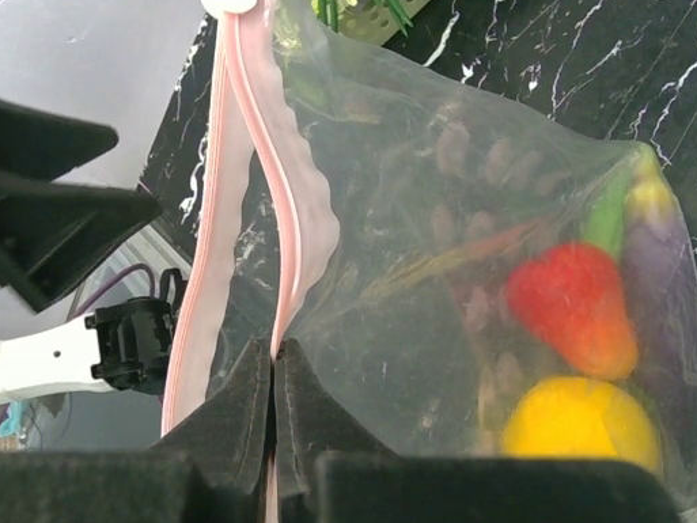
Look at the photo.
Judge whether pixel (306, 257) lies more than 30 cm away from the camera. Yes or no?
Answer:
No
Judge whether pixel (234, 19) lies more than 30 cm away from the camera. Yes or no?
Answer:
No
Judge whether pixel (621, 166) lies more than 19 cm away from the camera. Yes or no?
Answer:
Yes
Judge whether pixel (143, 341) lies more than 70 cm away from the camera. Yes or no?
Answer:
No
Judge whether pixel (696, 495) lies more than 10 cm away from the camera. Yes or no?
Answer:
Yes
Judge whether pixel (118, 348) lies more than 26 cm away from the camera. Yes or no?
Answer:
Yes
